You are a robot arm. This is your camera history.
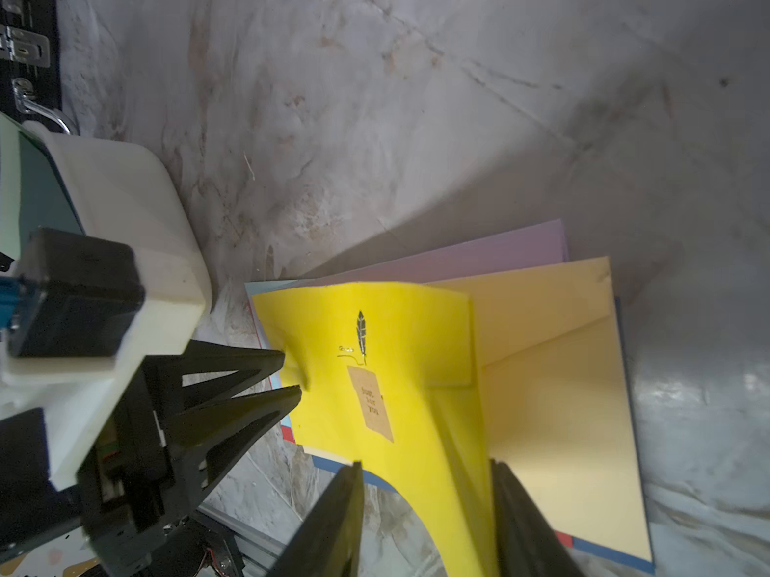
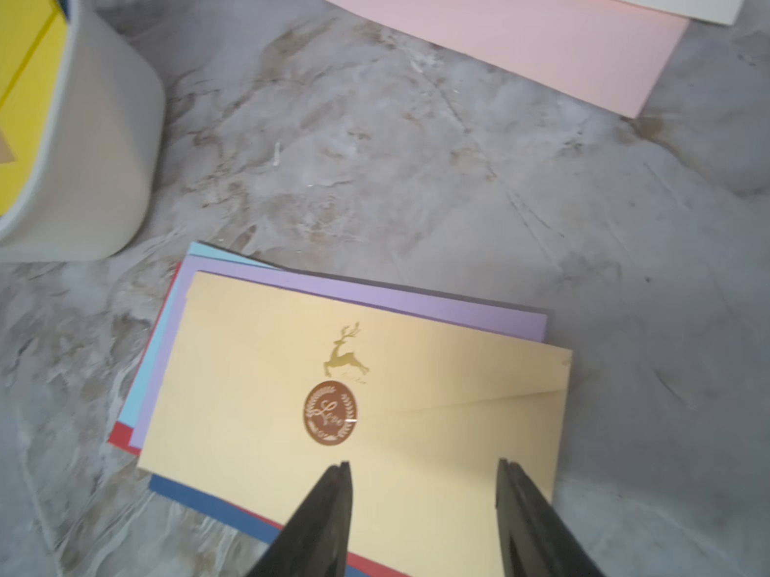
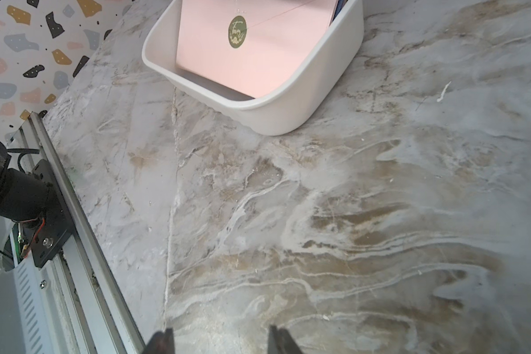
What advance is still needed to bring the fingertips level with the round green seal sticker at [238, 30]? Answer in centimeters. roughly 28.8 centimeters
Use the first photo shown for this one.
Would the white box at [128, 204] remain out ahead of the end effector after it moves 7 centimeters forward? yes
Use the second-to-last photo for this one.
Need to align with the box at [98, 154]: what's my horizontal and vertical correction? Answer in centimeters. 18.9 centimeters left, 7.0 centimeters up
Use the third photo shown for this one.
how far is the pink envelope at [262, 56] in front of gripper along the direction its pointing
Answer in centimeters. roughly 25.9 centimeters
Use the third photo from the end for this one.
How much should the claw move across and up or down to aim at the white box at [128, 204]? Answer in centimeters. 20.2 centimeters left, 3.8 centimeters up
